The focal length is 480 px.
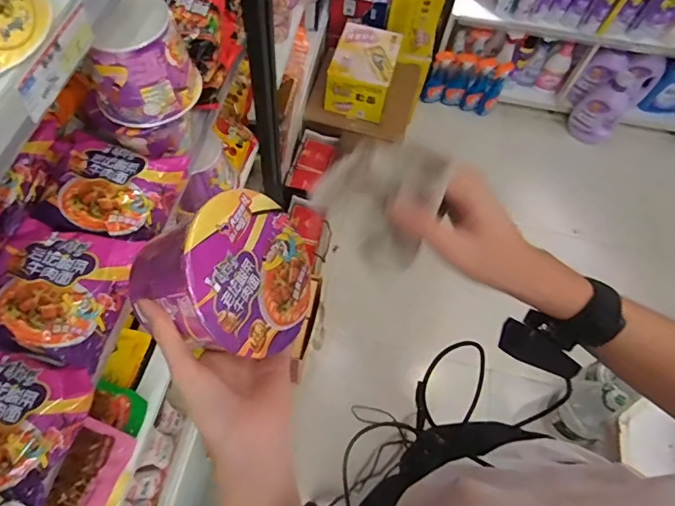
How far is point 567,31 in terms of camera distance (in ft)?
5.76

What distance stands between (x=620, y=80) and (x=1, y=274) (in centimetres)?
211.8

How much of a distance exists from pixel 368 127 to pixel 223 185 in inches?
36.62

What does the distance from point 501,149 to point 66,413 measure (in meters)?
1.95

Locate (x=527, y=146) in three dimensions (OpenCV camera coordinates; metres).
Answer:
(0.802, -0.461, 2.086)

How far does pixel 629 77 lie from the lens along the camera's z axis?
187.6 centimetres

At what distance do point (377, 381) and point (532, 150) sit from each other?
1.17 metres

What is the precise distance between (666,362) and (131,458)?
74.0 centimetres

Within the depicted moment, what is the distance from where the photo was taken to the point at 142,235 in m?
0.56

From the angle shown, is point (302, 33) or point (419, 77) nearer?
point (302, 33)

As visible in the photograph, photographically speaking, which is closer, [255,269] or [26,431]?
[255,269]

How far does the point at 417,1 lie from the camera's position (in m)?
1.61

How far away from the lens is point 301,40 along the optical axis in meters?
1.36

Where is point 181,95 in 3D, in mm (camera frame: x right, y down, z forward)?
(-193, -194, 566)

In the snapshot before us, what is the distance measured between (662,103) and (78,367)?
228.6 cm

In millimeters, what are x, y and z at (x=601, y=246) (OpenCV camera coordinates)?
(967, -28, 1843)

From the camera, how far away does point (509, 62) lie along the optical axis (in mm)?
1914

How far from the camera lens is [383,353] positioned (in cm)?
195.1

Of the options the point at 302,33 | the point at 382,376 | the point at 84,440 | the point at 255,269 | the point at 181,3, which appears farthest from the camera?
the point at 382,376

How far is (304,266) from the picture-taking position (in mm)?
430

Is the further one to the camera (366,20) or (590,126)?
(590,126)

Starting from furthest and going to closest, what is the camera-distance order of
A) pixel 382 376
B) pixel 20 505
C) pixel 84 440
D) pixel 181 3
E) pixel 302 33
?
pixel 382 376 → pixel 302 33 → pixel 84 440 → pixel 181 3 → pixel 20 505

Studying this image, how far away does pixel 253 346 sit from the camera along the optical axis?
14.37 inches
